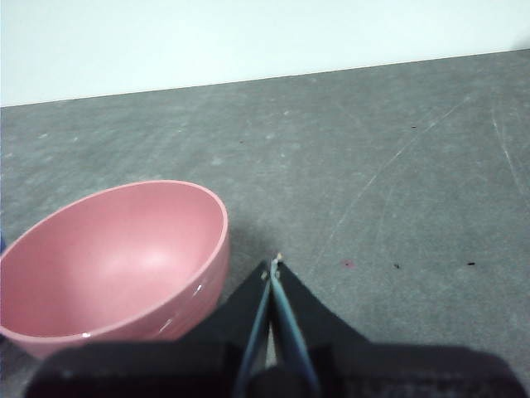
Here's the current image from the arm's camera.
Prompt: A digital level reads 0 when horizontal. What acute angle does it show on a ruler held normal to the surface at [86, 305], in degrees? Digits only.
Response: 42

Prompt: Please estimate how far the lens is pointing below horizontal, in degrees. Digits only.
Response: 34

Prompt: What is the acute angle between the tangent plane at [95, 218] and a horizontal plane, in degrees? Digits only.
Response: 71

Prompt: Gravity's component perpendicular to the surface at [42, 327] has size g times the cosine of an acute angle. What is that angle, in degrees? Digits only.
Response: 64

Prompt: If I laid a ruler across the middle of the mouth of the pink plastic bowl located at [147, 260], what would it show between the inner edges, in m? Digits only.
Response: 0.142

